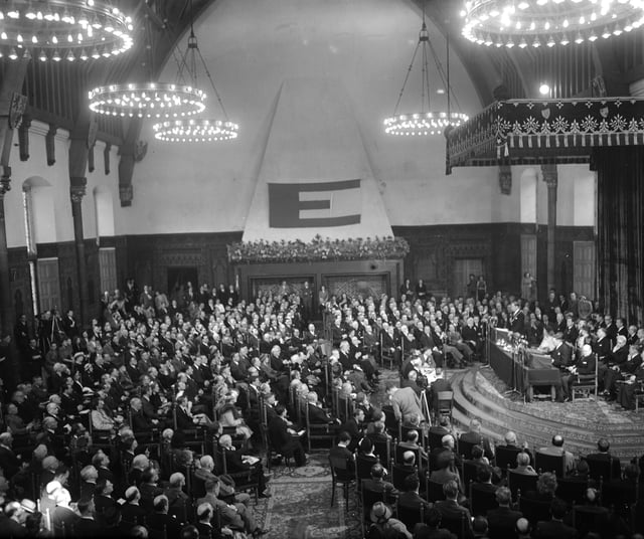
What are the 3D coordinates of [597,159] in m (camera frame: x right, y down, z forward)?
(6.53, -2.61, 15.91)

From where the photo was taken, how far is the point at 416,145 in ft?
88.6

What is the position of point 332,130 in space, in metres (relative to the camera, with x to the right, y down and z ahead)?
(0.42, -5.48, 26.38)

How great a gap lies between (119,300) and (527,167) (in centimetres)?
1553

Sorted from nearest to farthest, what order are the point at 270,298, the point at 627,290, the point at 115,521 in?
1. the point at 115,521
2. the point at 627,290
3. the point at 270,298

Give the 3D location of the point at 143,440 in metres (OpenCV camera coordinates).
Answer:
(-2.93, 2.81, 10.99)

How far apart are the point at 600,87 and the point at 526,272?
942 cm

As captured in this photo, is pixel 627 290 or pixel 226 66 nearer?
pixel 627 290

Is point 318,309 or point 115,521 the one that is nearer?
point 115,521

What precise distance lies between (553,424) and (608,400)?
1.80 meters

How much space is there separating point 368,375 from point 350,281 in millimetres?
10512

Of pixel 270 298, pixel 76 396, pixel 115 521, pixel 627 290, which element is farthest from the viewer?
pixel 270 298

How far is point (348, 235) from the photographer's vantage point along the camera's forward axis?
26531 mm

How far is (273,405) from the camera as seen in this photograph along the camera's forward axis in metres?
11.3

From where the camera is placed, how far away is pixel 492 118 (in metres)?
11.7

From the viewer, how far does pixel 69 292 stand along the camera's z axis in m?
21.0

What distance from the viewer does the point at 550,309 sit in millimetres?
19609

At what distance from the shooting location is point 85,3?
7.59 meters

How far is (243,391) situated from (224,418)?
4.92 feet

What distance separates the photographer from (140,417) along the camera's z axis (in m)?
11.1

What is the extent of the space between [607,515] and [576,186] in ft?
52.9

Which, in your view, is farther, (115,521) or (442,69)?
(442,69)

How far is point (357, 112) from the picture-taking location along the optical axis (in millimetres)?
26906
